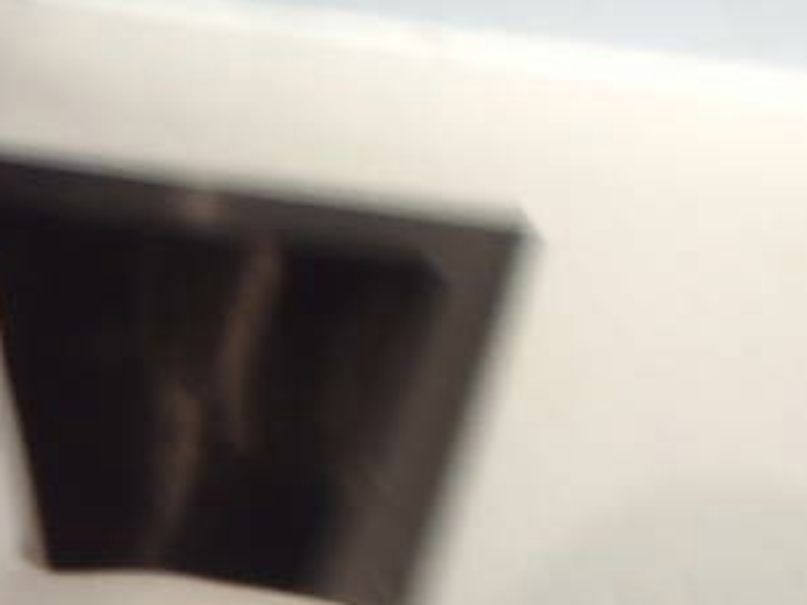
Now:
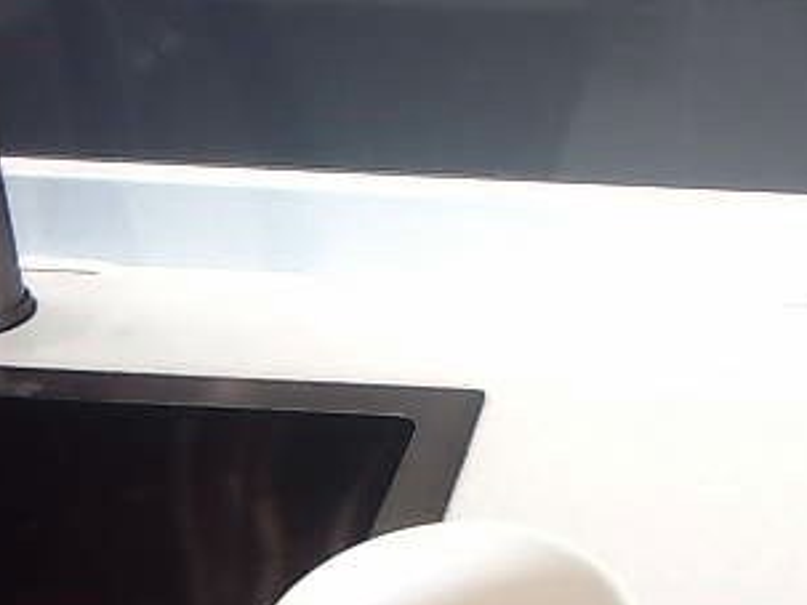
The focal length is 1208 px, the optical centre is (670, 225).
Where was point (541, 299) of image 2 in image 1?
[610, 81]
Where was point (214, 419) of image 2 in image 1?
[170, 247]
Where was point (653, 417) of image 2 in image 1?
[763, 285]
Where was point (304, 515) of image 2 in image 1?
[292, 420]
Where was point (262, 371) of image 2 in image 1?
[237, 170]
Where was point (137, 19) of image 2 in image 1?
out of view
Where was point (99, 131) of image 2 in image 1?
out of view
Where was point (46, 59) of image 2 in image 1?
out of view
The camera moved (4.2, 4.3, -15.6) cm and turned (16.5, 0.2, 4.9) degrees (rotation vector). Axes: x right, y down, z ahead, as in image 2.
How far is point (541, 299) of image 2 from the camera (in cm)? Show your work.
In image 1: (610, 81)
Lens distortion: small
Corrected for the turn = (610, 81) rotated by (-16.5, -0.2, -4.9) degrees = (608, 437)
Shift in y = 437 − 299 = 138 px
Pixels from centre = 437 − 225 = 212 px
Depth = (focal length × move down − pixels from centre × move ahead) ÷ shift = (1208 × 4.3 − 212 × (-15.6)) ÷ 138 = (5194.4 − (-3307.2)) ÷ 138 = 8501.6 ÷ 138 = 61.6 cm
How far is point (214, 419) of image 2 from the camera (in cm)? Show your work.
In image 1: (170, 247)
Lens distortion: small
Corrected for the turn = (170, 247) rotated by (-16.5, -0.2, -4.9) degrees = (157, 653)
Shift in y = 653 − 419 = 234 px
Pixels from centre = 653 − 225 = 428 px
Depth = (focal length × move down − pixels from centre × move ahead) ÷ shift = (1208 × 4.3 − 428 × (-15.6)) ÷ 234 = (5194.4 − (-6676.8)) ÷ 234 = 11871.2 ÷ 234 = 50.7 cm
